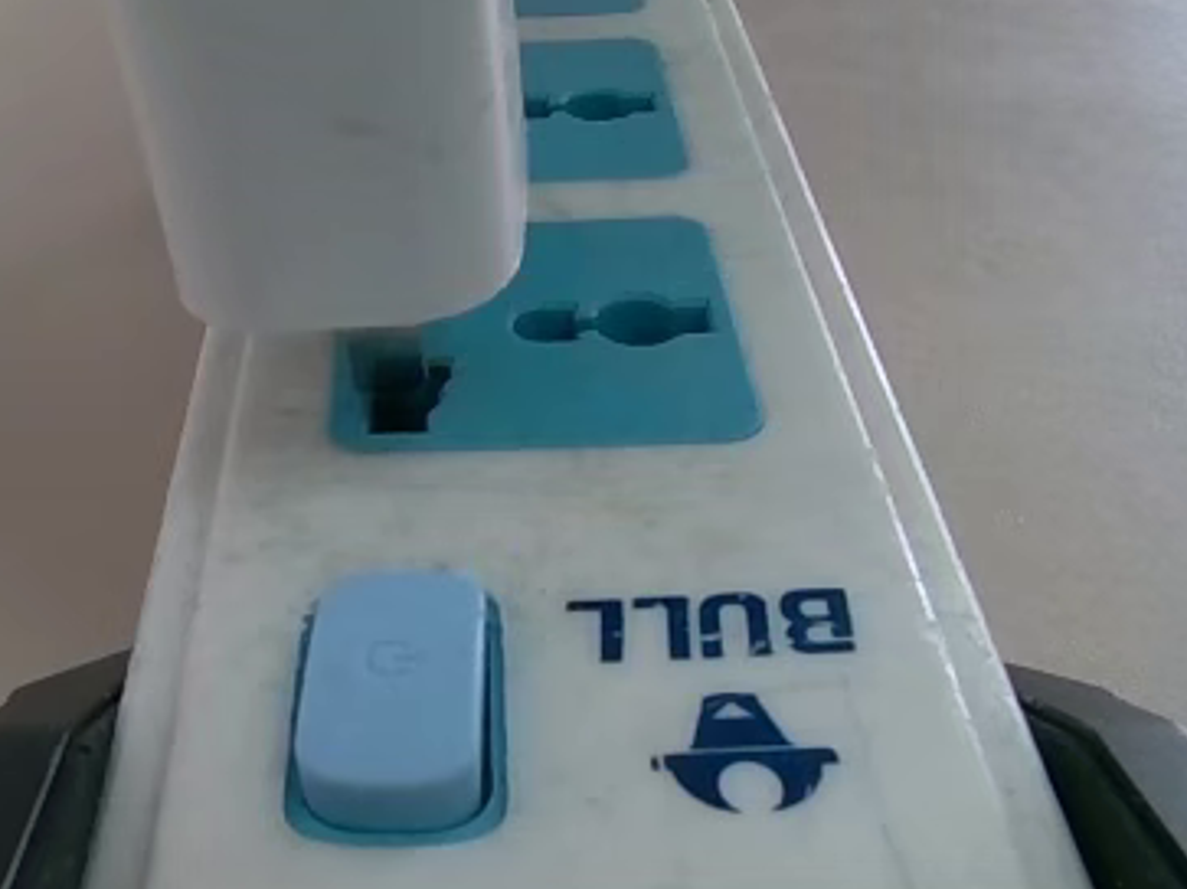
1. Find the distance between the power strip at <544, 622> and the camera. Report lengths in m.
~0.083 m
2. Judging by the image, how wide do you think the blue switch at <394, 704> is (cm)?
~1.1 cm
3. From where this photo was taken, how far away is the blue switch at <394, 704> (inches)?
~2.9 in
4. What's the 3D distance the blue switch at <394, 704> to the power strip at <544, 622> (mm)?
~14 mm
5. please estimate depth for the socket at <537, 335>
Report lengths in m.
~0.109 m
